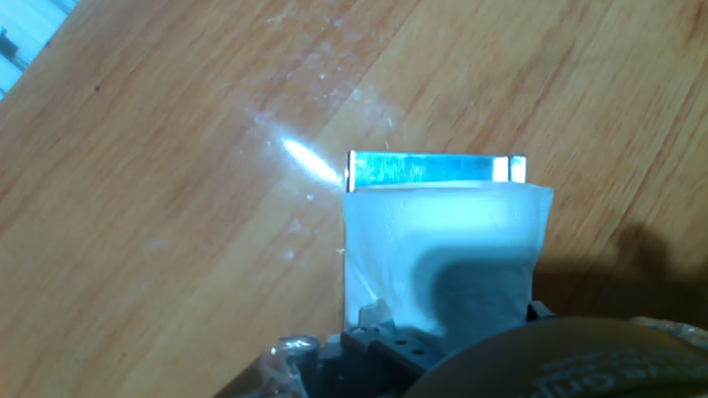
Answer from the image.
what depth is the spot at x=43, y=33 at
12.0 in.
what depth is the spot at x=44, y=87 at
12.0 in.
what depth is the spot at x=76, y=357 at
11.8 in.
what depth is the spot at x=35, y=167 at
11.9 in.
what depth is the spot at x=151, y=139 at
11.9 in.
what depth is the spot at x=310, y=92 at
11.9 in.
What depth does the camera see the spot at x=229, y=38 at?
11.9 in.
